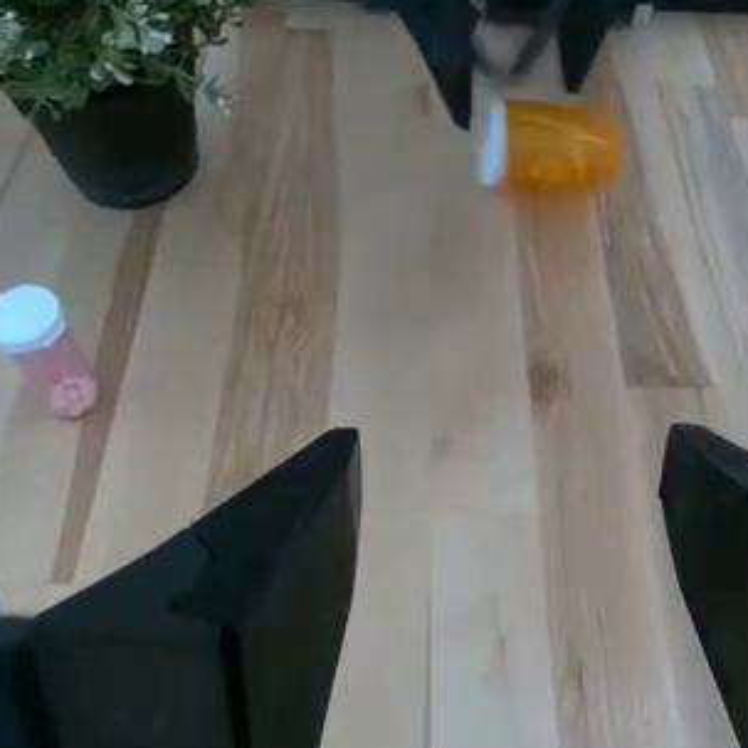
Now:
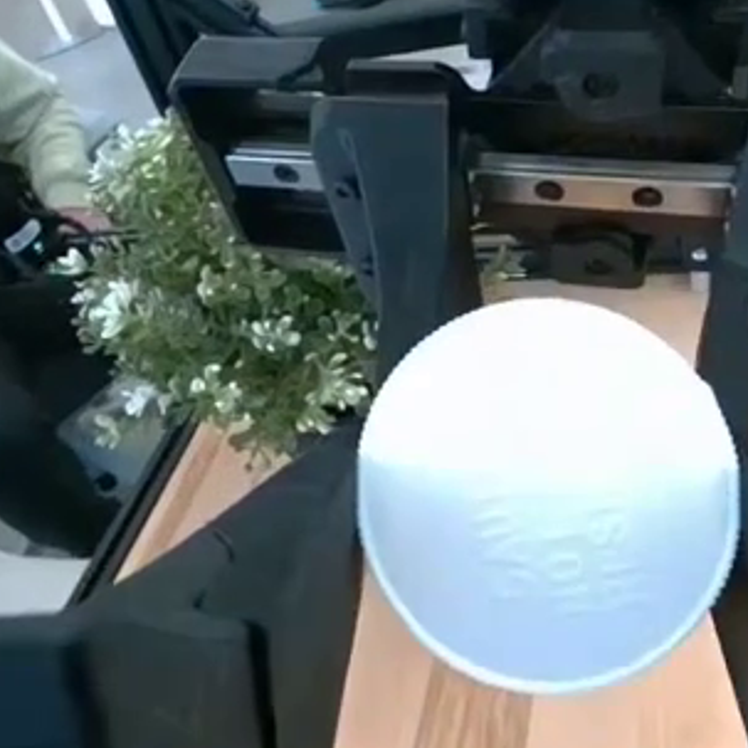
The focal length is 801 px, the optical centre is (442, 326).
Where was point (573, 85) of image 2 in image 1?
out of view
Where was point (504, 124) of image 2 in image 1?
out of view
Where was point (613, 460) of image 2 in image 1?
out of view
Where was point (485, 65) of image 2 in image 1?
out of view
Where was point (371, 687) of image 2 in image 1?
[167, 371]
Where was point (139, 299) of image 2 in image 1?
out of view
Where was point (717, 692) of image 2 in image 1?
[495, 352]
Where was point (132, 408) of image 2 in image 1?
out of view
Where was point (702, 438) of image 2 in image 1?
moved
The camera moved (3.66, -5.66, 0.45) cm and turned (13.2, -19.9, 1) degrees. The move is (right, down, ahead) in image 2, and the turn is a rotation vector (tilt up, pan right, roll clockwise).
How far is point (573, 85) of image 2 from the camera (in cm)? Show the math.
Match in image 1: out of view, so can't triangulate
Depth by eye ≈ 15.4 cm
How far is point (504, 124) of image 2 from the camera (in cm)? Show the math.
Match in image 1: out of view, so can't triangulate
Depth by eye ≈ 16.6 cm
